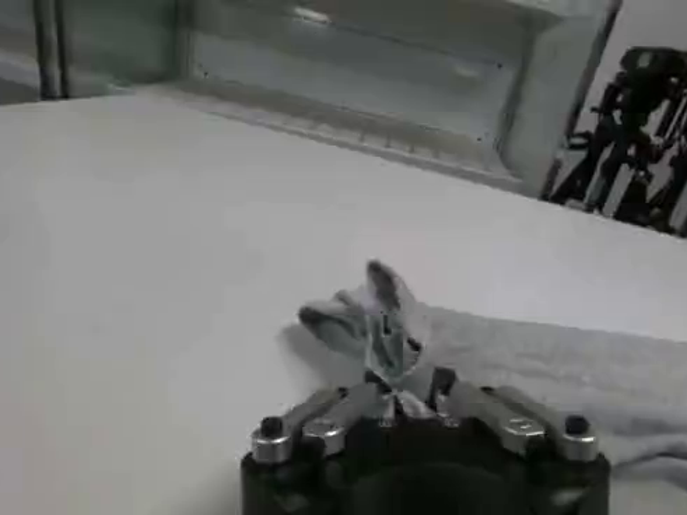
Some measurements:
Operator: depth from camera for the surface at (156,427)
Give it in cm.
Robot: 19 cm
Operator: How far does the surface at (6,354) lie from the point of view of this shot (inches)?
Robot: 8 in
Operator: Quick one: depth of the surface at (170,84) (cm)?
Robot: 118 cm
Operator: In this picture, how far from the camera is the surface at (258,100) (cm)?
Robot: 118 cm
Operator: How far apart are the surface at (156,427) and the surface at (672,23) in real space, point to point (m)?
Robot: 1.74 m
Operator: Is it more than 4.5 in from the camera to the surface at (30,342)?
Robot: yes
